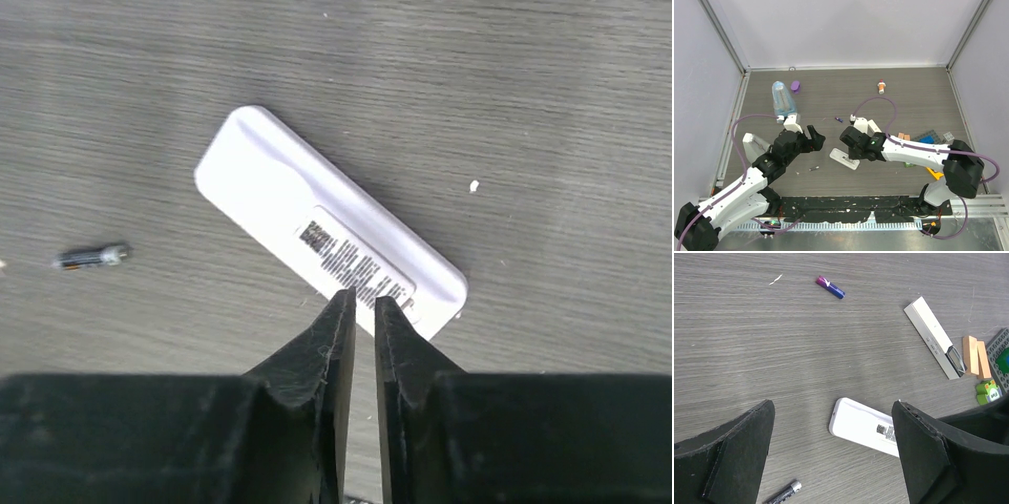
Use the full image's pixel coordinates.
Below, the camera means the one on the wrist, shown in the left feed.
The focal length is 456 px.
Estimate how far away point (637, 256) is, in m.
0.194
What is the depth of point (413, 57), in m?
0.189
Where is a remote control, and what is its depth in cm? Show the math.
Location: (276, 184)
Edge pixels: (215, 136), (443, 327)
Span in pixels = sqrt((443 - 215)**2 + (327 - 136)**2) = 297 px
Real span ~ 13.1 cm
Depth = focal length * real span / span in pixels = 456 * 13.1 / 297 = 20.1 cm
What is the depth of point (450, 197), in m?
0.203
